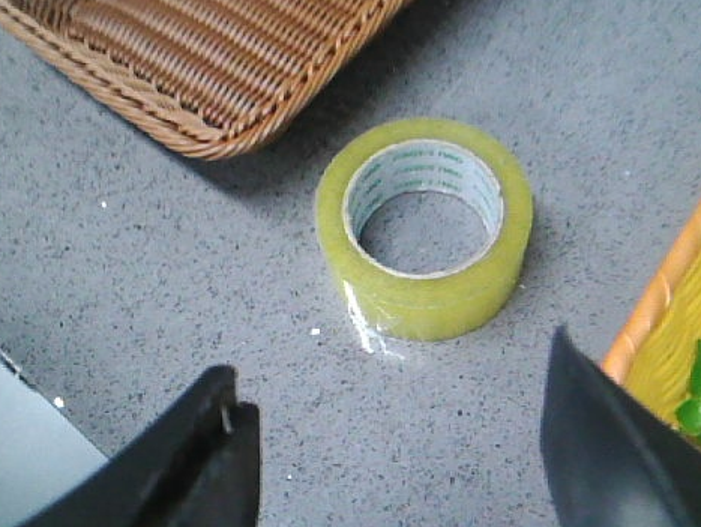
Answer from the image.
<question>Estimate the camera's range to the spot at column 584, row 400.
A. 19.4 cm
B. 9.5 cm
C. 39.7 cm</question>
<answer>B</answer>
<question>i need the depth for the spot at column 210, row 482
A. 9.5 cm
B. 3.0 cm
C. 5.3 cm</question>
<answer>A</answer>
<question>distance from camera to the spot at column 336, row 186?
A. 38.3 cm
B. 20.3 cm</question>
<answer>A</answer>
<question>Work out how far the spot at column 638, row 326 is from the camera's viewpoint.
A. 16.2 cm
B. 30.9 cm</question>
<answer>B</answer>
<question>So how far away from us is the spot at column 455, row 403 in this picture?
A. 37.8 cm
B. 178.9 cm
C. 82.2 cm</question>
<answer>A</answer>
